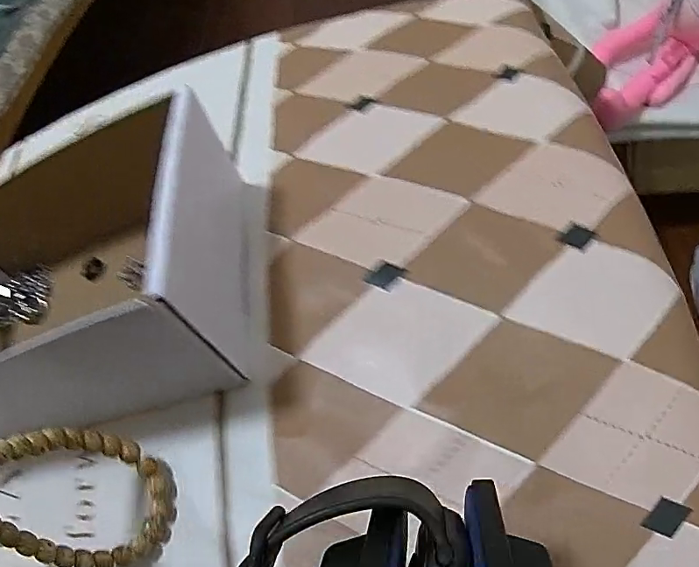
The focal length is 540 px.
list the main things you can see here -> open box, shiny metallic items, beaded loop, patterned covering, pink object, black gripper
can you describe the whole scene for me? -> a table with a diamond-patterned covering has an open white box on the left with some shiny metallic pieces inside. a loop of tan beads lies in front of the box, and part of a black gripper shows at the bottom. something bright pink sits on a white surface at the top right.
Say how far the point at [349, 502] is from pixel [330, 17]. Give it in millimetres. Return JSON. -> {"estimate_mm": 1338}
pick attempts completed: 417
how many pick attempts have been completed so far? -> 417 pick attempts have been completed.
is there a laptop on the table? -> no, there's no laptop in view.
